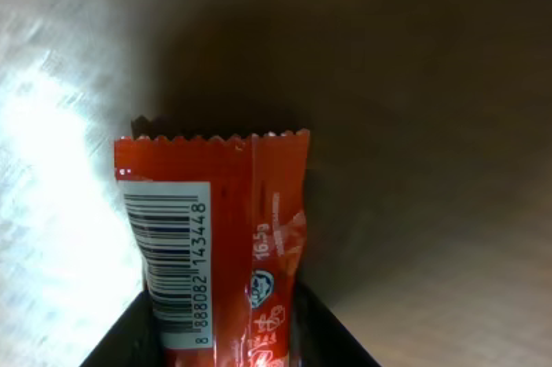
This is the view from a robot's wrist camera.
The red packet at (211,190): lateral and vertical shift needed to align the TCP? left 0.0 cm and up 3.6 cm
